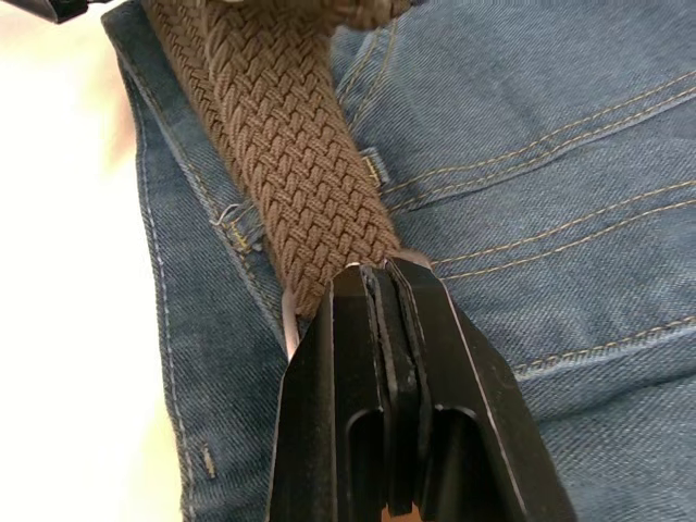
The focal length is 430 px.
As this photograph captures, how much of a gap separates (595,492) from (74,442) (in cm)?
14.6

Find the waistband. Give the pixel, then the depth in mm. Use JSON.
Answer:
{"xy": [191, 211], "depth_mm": 154}

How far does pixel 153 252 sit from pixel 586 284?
140mm

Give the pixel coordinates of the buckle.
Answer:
[286,317]

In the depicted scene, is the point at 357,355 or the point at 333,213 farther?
the point at 333,213

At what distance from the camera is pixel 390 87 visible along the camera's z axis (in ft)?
0.530

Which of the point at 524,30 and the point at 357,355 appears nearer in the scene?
the point at 357,355

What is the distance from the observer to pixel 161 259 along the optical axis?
14.8 centimetres

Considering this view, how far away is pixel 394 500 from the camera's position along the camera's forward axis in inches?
2.51

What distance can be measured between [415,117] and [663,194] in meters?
0.084

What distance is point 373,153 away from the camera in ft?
0.487

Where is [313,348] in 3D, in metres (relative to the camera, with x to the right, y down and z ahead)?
(-0.005, 0.014, 0.066)

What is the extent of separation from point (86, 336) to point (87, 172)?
0.071m

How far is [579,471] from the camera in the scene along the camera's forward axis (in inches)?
4.19

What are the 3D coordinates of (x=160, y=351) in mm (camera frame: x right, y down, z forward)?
(-58, 29, 133)

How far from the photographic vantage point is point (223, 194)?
0.490ft

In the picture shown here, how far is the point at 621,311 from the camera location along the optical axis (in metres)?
0.119

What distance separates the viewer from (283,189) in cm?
11.4
